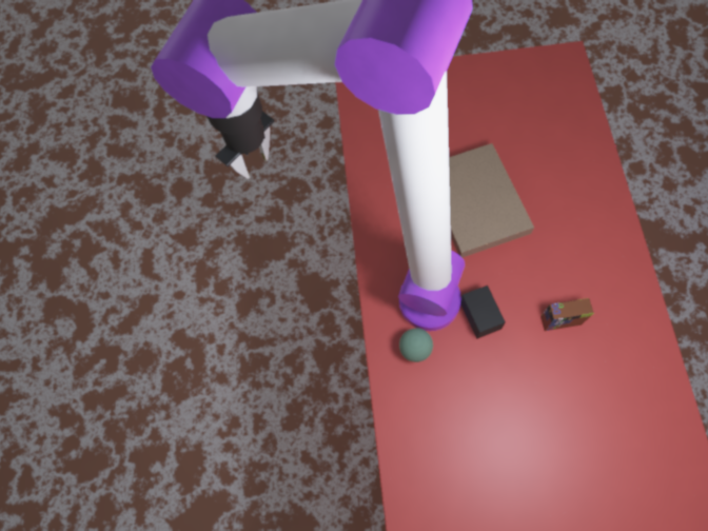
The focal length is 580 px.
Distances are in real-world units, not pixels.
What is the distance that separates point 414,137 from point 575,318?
65.0 centimetres

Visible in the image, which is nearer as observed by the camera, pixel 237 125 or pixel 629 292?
pixel 237 125

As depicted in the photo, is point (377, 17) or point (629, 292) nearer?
point (377, 17)

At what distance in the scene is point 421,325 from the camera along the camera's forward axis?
1149 mm

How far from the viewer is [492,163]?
126.6 centimetres

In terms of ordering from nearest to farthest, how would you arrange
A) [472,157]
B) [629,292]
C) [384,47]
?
1. [384,47]
2. [629,292]
3. [472,157]

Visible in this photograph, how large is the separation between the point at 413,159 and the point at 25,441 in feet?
6.725

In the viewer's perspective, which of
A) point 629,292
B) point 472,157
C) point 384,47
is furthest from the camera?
point 472,157

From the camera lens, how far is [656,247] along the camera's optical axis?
2.180 metres

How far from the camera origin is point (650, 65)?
2.483m

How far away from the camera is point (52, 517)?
6.633 feet

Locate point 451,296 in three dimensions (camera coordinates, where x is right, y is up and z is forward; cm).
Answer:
(17.7, -5.6, 104.7)

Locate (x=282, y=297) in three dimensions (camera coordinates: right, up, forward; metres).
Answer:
(-0.268, -0.122, 2.237)

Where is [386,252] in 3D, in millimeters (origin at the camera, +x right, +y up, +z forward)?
(69, 28, 1248)

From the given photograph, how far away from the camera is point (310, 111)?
8.330 ft

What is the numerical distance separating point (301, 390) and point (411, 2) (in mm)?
1768

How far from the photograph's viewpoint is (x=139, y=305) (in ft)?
7.468

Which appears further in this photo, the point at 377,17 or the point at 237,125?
the point at 237,125

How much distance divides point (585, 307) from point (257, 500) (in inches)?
54.14

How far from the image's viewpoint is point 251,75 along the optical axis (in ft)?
2.008

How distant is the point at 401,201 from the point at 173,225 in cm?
181.3

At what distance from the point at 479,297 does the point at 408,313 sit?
0.145m

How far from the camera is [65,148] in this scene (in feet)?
8.430
